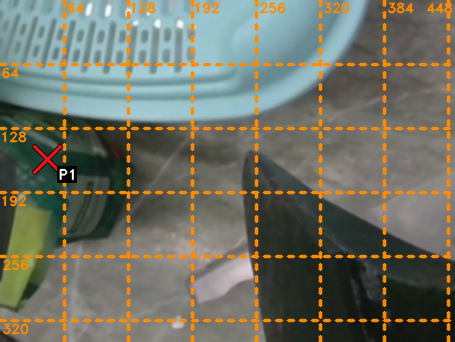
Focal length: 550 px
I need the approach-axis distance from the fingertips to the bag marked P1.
~3.8 inches
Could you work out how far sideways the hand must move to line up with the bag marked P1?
Left 2.2 inches
